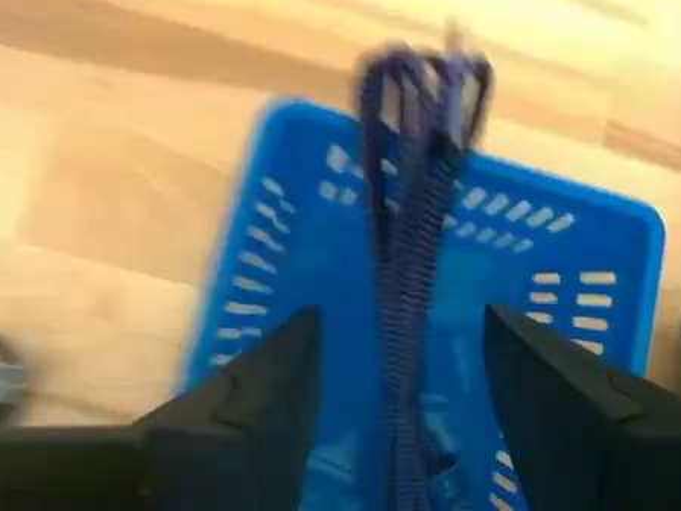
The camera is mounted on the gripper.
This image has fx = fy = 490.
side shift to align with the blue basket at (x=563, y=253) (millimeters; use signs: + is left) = -57
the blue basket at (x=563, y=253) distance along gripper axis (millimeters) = 57
